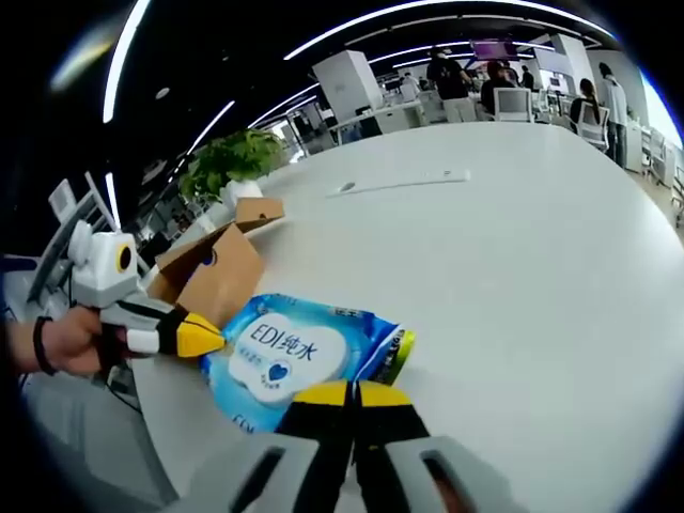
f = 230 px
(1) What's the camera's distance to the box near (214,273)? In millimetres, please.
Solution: ~243 mm
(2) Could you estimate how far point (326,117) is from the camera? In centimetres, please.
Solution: ~471.9 cm
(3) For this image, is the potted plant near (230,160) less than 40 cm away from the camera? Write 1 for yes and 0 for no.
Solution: 0
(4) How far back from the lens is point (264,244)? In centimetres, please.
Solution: ~42.2 cm
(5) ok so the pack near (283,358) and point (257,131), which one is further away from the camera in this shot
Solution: point (257,131)
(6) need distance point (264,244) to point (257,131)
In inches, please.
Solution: ~18.9 in
